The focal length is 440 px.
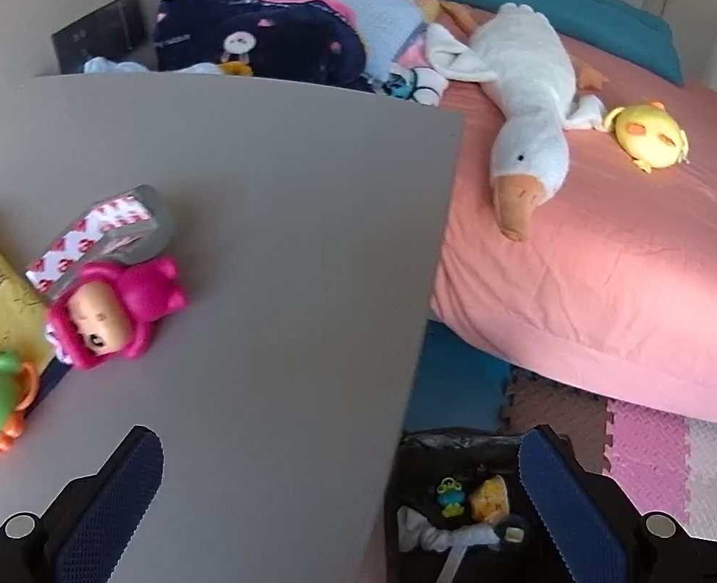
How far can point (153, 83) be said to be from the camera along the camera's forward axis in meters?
0.343

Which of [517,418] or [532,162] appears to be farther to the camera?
[517,418]

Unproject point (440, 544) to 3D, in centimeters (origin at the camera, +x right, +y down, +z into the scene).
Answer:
(15.9, 47.3, 73.1)

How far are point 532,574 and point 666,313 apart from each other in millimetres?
567

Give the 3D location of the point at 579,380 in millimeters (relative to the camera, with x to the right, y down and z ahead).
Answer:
(520, 201, 940)

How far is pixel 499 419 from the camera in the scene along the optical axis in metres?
0.954

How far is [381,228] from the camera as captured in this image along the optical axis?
0.790 ft

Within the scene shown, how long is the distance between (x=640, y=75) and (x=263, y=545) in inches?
72.46

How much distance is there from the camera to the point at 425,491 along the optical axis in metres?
0.809

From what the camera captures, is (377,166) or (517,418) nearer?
(377,166)

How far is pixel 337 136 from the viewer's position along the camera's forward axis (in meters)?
0.293

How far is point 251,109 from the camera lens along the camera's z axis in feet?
1.022

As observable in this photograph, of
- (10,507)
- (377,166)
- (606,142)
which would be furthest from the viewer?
(606,142)

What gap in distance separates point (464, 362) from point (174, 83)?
888 mm

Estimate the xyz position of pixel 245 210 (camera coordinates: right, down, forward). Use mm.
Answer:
(-63, -46, 242)

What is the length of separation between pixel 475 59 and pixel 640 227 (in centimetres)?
49.6

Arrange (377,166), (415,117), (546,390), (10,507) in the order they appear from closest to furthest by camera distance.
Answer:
(10,507) → (377,166) → (415,117) → (546,390)

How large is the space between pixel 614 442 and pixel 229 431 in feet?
3.458

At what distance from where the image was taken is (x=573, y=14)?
133.6 cm

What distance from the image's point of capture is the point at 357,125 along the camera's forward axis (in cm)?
30.3

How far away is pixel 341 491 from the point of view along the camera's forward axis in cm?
15.5

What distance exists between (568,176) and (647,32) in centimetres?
129.2

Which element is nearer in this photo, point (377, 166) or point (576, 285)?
point (377, 166)
